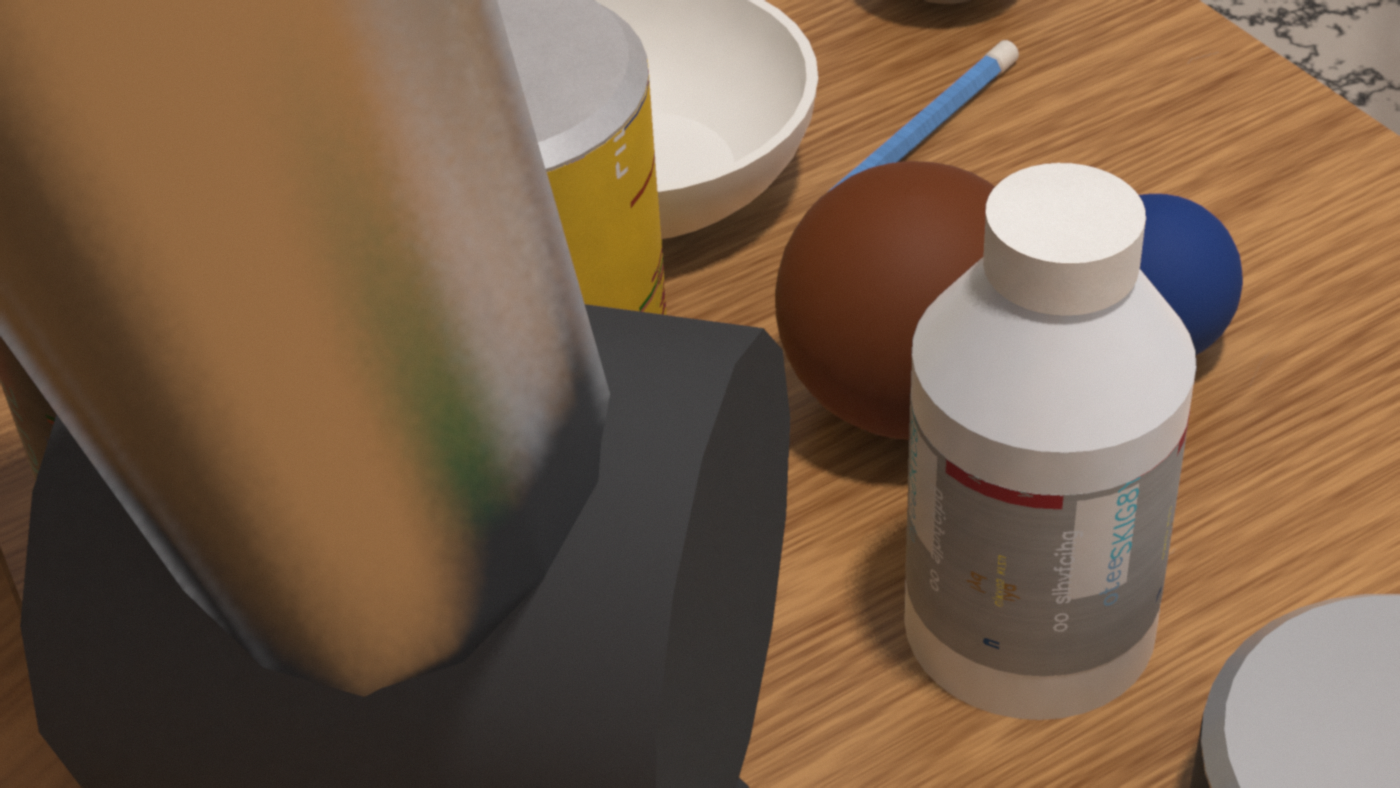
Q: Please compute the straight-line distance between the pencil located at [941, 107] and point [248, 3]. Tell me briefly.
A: About 46 cm, straight-line.
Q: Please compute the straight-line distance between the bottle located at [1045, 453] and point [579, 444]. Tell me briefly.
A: About 16 cm, straight-line.
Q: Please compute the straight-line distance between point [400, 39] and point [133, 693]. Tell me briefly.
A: About 14 cm, straight-line.
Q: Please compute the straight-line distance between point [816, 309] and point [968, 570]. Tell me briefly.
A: About 8 cm, straight-line.
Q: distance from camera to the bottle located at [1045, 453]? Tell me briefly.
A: I'd say 43 cm.
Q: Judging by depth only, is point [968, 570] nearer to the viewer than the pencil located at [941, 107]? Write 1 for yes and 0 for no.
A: 1
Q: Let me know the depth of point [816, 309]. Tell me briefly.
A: Looks like 52 cm.
